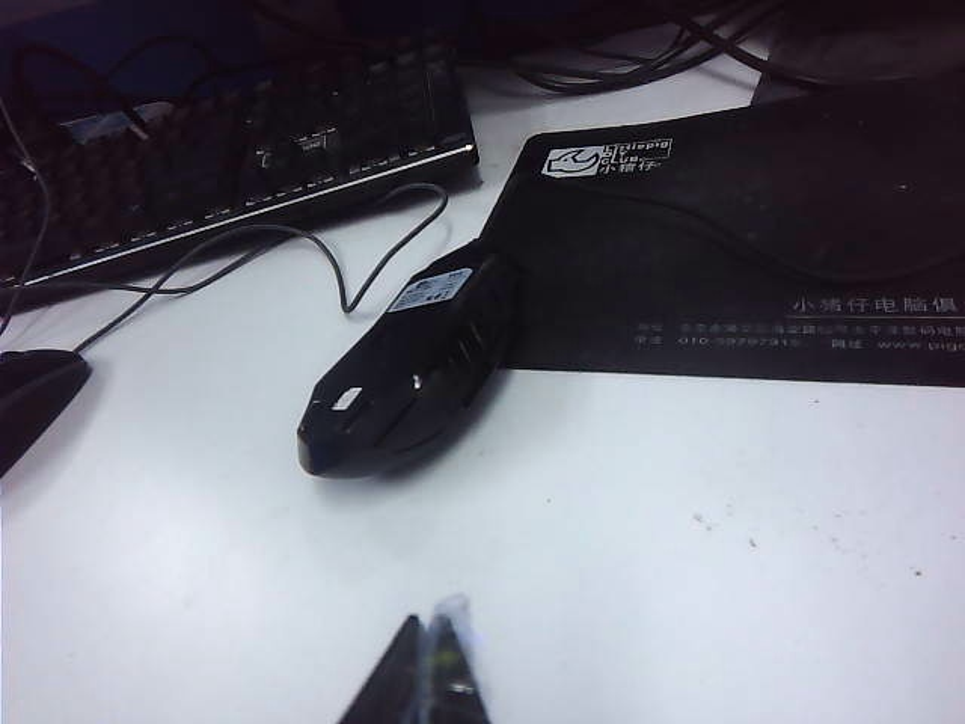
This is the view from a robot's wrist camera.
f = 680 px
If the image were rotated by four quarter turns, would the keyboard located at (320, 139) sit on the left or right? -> Left
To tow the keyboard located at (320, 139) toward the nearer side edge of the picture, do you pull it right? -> No
